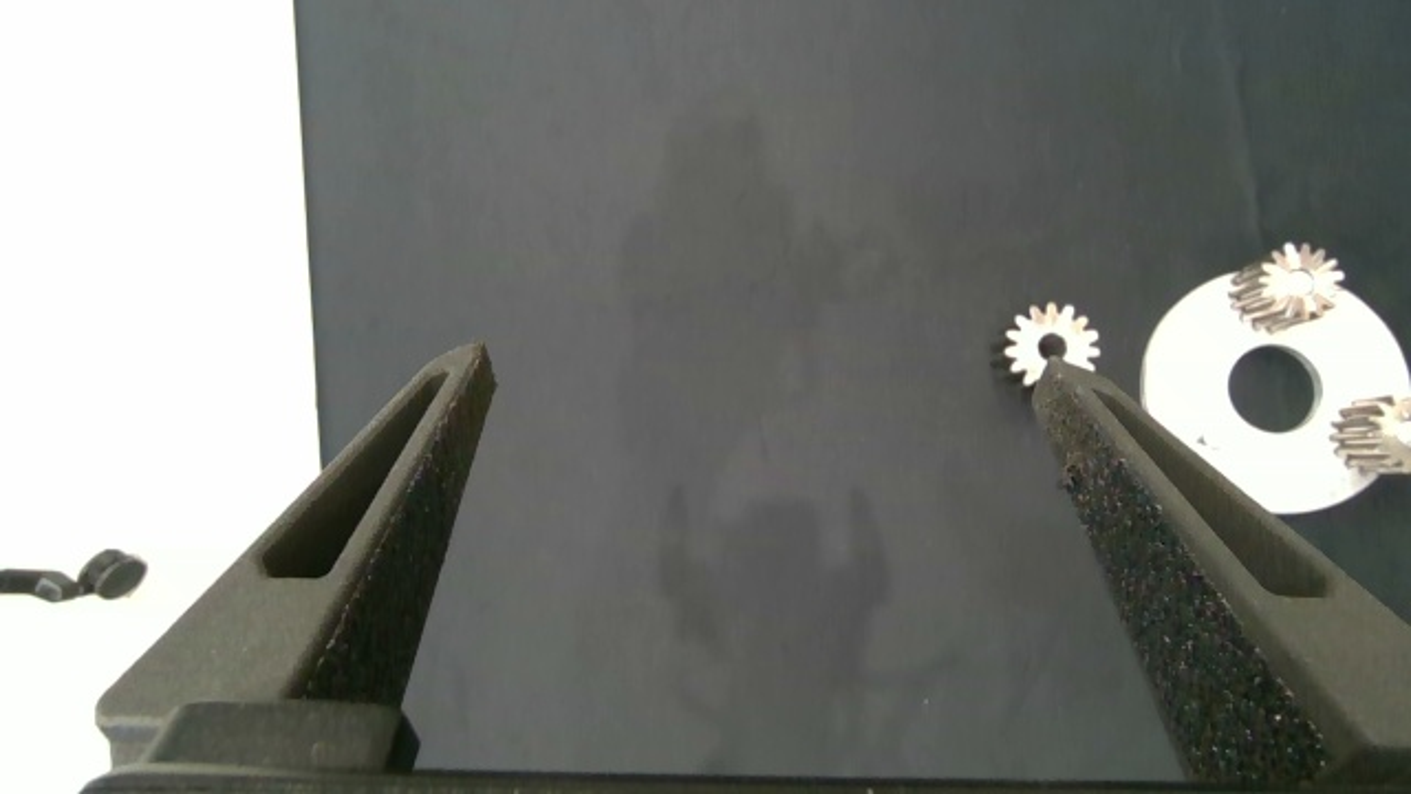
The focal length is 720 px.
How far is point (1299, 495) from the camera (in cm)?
39.4
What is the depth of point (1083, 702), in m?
0.403
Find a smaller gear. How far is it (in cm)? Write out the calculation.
Position in the image: (1046, 334)
Edge pixels: (1006, 352), (1092, 330)
Apparent span = sqrt((1092 - 1006)**2 + (352 - 330)**2) = 89 px
Physical span ~ 4.7 cm
Depth = focal length * physical span / apparent span = 720 * 4.7 / 89 = 38.0 cm
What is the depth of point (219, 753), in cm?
6.3
